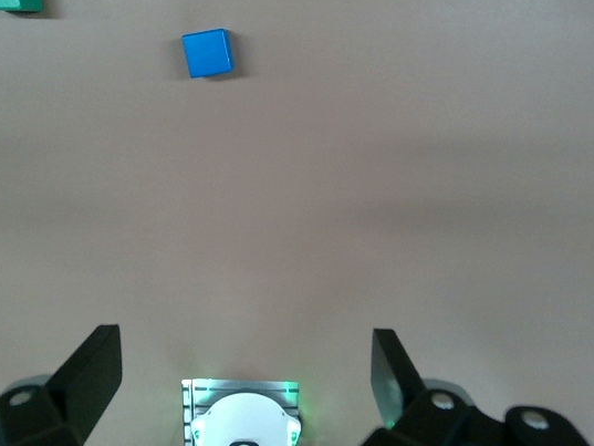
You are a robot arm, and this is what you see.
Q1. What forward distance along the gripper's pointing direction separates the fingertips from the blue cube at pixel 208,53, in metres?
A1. Looks like 0.360 m.

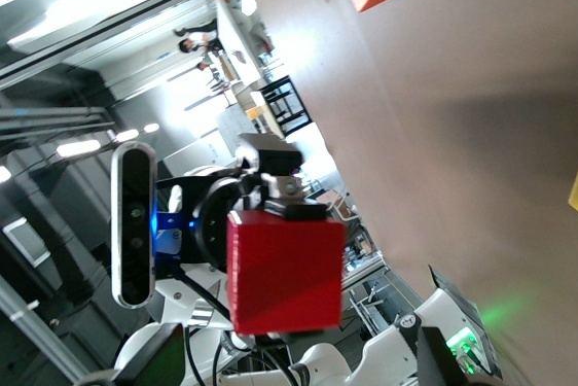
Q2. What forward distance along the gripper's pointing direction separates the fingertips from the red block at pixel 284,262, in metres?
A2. Looks like 0.050 m.

